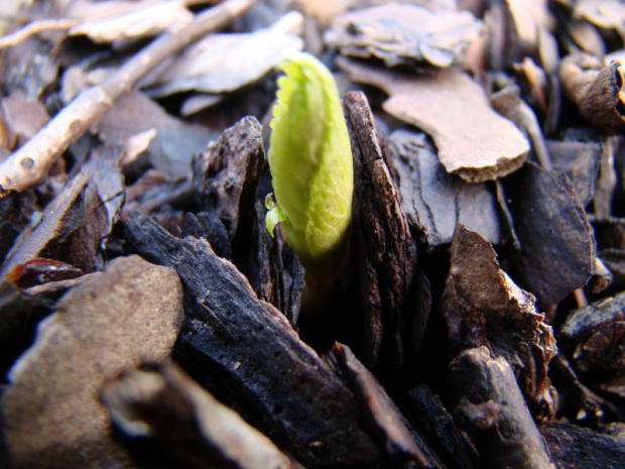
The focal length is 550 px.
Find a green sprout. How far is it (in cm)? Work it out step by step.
Location: (310, 165)
Endpoints: (302, 52), (319, 276)
Apparent size = √((319 - 302)² + (276 - 52)²) = 225 px
True size ≈ 2.8 cm
Distance = focal length × true size / apparent size = 550 × 2.8 / 225 = 6.8 cm
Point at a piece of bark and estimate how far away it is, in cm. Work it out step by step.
Location: (378, 241)
Endpoints: (360, 92), (392, 362)
Apparent size = √((392 - 360)² + (362 - 92)²) = 272 px
True size ≈ 3.8 cm
Distance = focal length × true size / apparent size = 550 × 3.8 / 272 = 7.7 cm
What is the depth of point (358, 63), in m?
0.108
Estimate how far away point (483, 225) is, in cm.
8.4
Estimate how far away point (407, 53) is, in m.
0.101
